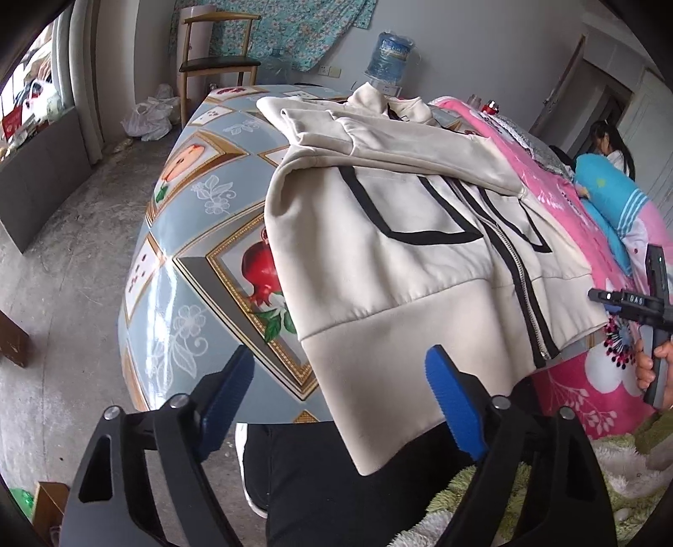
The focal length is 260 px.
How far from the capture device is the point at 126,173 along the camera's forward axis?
0.842m

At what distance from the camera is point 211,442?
0.062 m

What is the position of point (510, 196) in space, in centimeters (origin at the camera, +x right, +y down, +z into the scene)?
(31.6, -15.9, 37.6)

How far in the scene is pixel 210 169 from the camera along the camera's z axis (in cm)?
23.2

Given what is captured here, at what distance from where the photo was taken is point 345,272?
0.572 feet

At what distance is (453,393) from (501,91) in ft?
9.398

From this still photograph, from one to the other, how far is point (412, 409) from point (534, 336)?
160 millimetres

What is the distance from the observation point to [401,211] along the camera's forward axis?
0.239 meters

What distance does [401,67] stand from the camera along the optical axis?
1375mm

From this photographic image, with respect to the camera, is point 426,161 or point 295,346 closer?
point 295,346

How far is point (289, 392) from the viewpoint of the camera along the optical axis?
140 mm

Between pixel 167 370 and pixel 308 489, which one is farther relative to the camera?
pixel 308 489

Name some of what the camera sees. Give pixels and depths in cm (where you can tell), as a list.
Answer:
- person (610, 143)
- water bottle (389, 55)
- cream zip jacket (404, 261): 18.5 cm
- table (189, 236): 18.0 cm
- chair (219, 63)

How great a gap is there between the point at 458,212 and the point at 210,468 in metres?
0.681

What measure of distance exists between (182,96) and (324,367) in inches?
56.84

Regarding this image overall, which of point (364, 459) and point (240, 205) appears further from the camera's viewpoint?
point (240, 205)

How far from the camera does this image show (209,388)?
78mm

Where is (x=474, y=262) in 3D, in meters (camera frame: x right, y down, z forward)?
(0.116, -0.018, 0.196)
